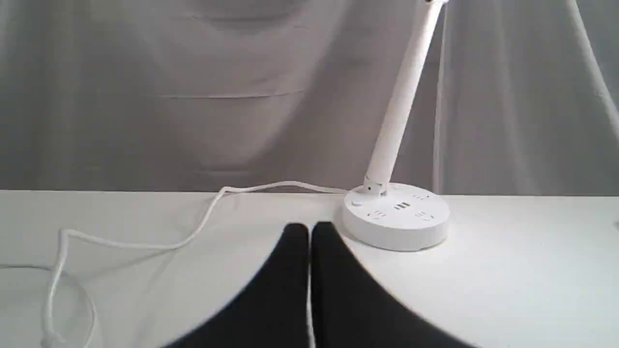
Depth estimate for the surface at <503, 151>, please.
roughly 140 centimeters
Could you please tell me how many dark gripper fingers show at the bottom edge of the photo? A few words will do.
Two fingers
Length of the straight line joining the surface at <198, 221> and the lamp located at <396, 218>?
roughly 27 centimeters
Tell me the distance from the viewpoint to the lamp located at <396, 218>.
roughly 56 centimeters
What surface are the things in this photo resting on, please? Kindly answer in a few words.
A white tabletop
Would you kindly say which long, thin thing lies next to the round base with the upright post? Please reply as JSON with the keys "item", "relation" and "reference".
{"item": "white cable", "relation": "next to", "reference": "round base with the upright post"}
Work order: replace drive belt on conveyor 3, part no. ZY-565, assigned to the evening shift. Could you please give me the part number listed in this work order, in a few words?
ZY-565
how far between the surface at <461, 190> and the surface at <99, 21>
roughly 127 centimeters
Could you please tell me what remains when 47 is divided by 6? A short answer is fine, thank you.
5
